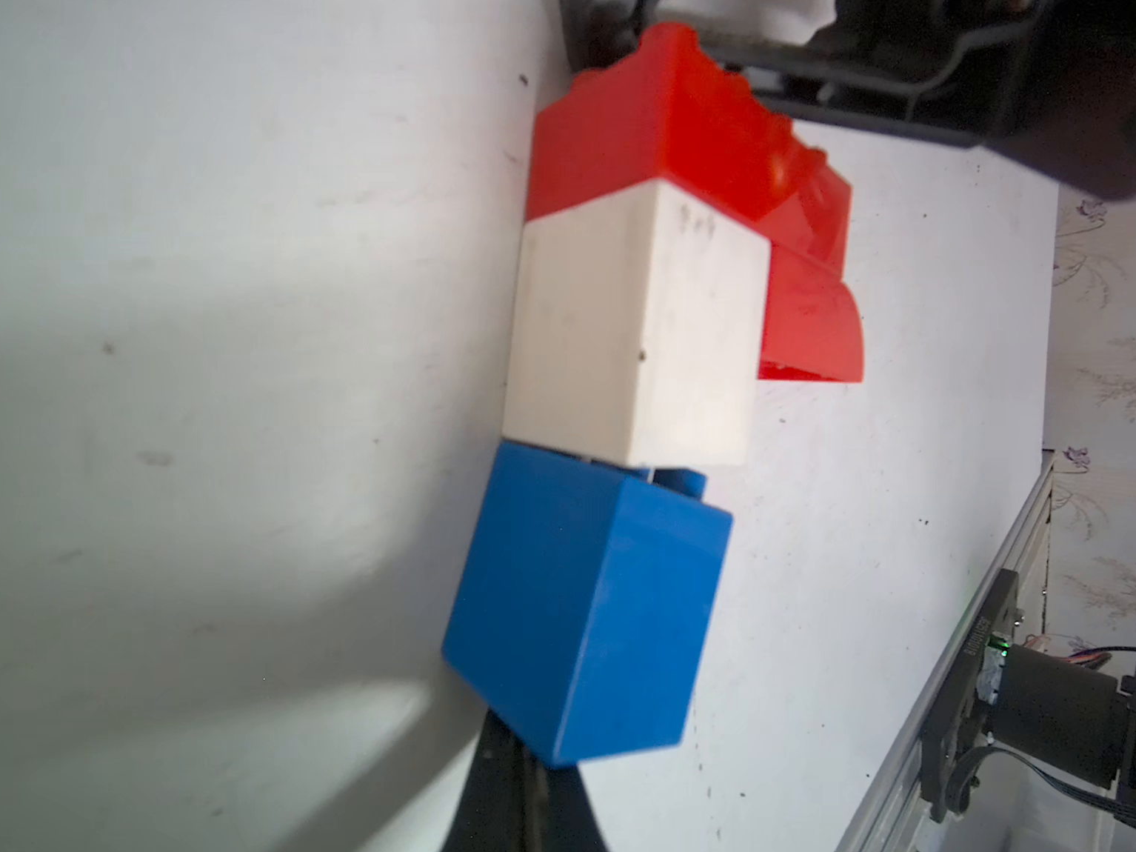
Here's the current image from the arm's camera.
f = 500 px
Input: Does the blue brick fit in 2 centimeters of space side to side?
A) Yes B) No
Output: B
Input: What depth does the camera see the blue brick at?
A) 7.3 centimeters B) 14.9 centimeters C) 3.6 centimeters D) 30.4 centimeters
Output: A
